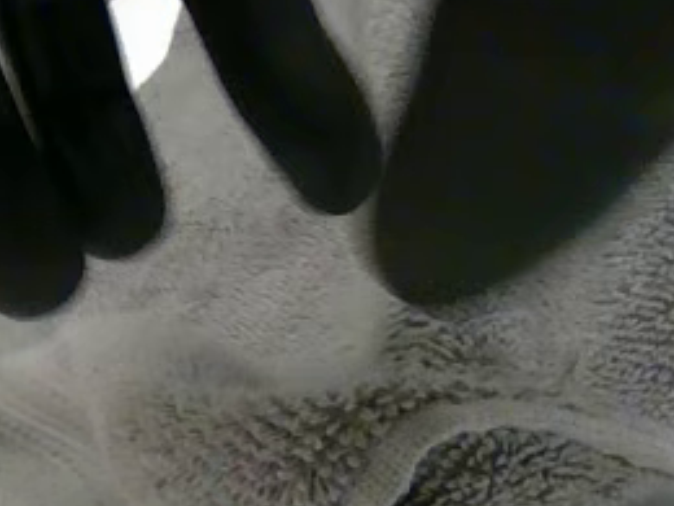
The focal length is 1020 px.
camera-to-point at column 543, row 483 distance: 0.170 meters
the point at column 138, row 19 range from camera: 0.642 meters
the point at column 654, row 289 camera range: 0.203 meters
